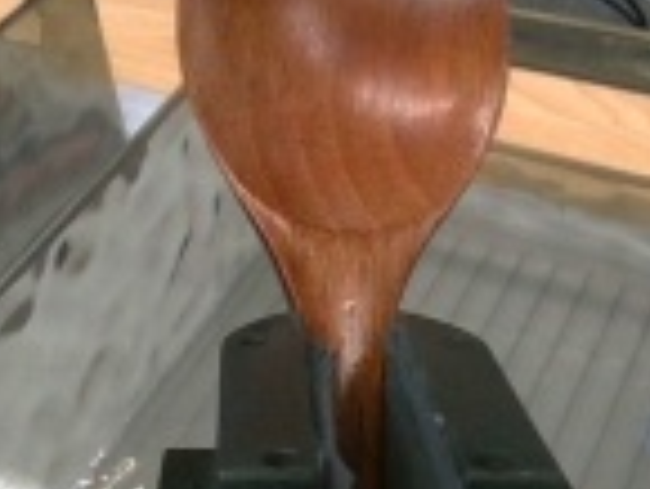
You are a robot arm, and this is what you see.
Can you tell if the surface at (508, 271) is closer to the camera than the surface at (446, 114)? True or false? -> false
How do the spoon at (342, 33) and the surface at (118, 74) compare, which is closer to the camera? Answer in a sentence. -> For the spoon at (342, 33) versus the surface at (118, 74), closer to the camera is the spoon at (342, 33).
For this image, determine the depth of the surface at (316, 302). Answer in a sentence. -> The distance from the camera to the surface at (316, 302) is 9.9 centimeters.
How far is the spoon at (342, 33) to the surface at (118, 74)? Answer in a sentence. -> The direct distance between the spoon at (342, 33) and the surface at (118, 74) works out to 33.5 centimeters.
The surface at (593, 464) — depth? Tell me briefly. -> The depth of the surface at (593, 464) is 25.2 centimeters.
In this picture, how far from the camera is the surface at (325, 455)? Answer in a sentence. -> Seen from the camera, the surface at (325, 455) lies at a depth of 8.0 centimeters.
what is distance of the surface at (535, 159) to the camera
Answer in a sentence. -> Seen from the camera, the surface at (535, 159) lies at a depth of 29.9 centimeters.
